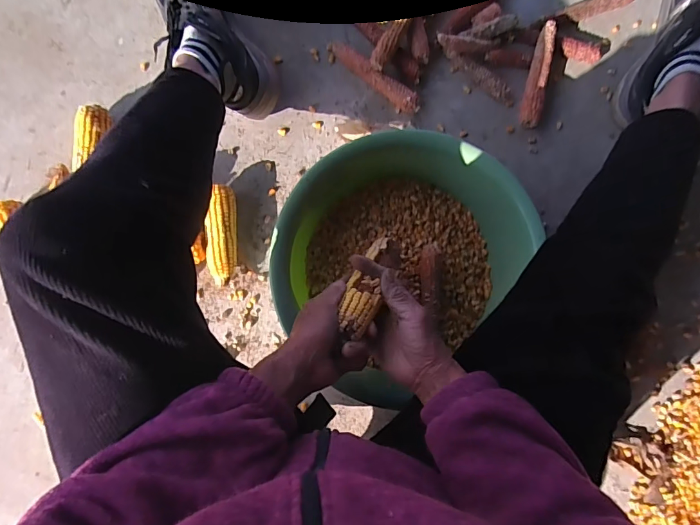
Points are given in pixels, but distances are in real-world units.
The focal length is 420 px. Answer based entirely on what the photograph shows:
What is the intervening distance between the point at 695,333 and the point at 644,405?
5.29 inches

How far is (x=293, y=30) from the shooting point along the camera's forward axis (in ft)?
2.259

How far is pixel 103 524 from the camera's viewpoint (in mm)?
248

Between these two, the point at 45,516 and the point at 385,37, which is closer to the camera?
the point at 45,516

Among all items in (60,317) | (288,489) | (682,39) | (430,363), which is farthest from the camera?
(682,39)

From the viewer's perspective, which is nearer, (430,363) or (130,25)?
(430,363)

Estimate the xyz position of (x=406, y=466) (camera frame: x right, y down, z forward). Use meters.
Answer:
(0.048, 0.173, 0.357)

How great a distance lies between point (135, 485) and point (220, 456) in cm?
6.1

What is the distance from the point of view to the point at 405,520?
212 mm

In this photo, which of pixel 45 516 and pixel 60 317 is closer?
pixel 45 516

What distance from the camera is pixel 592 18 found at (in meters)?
0.687

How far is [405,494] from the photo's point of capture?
228 mm

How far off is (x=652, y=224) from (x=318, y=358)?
0.398 meters

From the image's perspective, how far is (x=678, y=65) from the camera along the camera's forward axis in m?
0.562

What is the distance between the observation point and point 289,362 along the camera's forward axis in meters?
0.385

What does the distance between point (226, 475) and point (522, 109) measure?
2.123 ft

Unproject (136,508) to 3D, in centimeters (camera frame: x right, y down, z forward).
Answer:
(-13.1, 15.1, 25.7)

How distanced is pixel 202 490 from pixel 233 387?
0.077 m

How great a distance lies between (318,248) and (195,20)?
35.0 cm

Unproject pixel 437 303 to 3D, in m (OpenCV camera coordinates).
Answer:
(0.120, 0.056, 0.577)

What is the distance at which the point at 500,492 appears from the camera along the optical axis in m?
0.330

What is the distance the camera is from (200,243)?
2.024ft

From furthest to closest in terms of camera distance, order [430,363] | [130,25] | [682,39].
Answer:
[130,25]
[682,39]
[430,363]
